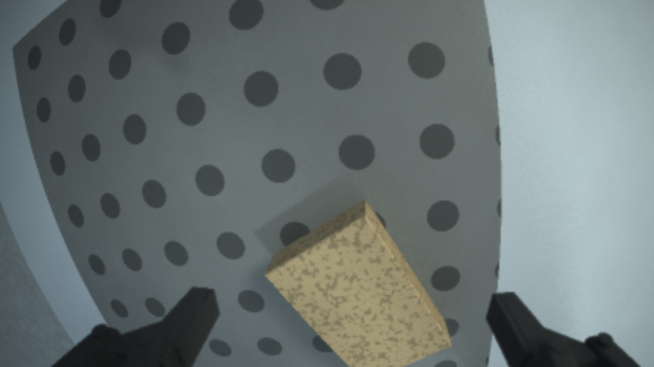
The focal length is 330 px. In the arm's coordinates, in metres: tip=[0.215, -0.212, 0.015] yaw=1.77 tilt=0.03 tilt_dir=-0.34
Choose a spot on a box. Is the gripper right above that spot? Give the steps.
Box: pixel (360, 294)
Spot straight below the gripper: (357, 188)
Offset right in the image ≈ 0.004 m
Offset up in the image ≈ -0.053 m
Image right, in the arm's axes = (cos(yaw), sin(yaw)) = (cos(1.77), sin(1.77)) = (-0.198, 0.980)
Image up, in the arm's axes = (-sin(yaw), cos(yaw)) = (-0.980, -0.198)
Move = offset right × image right + offset up × image up = 0.004 × (-0.198, 0.980) + (-0.053) × (-0.980, -0.198) = (0.051, 0.014) m
New position = tip + move = (0.215, -0.212) + (0.051, 0.014) = (0.266, -0.198) m
Distance to move = √(0.051² + 0.014²) = 0.053 m
Lined up (within 0.02 m)? 0.053 ≥ 0.02, so no
